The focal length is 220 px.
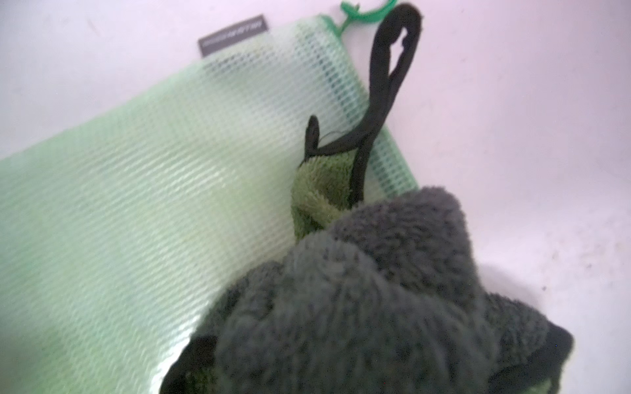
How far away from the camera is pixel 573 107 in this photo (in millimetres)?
115

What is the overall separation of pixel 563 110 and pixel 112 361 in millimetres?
247

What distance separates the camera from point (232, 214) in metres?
0.105

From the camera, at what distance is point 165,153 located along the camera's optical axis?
106 millimetres

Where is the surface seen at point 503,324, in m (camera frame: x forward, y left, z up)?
(0.082, -0.071, -0.045)

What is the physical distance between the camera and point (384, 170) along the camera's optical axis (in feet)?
0.356

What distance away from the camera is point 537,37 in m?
0.117

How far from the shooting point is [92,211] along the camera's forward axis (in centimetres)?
10.4

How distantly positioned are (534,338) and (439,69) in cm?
11.5

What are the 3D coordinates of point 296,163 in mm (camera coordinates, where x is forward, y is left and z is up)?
(107, 8, 15)

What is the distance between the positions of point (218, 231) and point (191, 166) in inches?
1.25

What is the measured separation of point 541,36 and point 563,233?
97 millimetres

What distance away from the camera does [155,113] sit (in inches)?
4.29

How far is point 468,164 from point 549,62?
7.0 centimetres

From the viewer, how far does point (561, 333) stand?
0.086 metres

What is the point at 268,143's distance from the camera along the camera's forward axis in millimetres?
107

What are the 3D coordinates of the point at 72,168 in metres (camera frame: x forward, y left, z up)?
(0.106, 0.116, 0.012)

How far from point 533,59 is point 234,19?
158mm
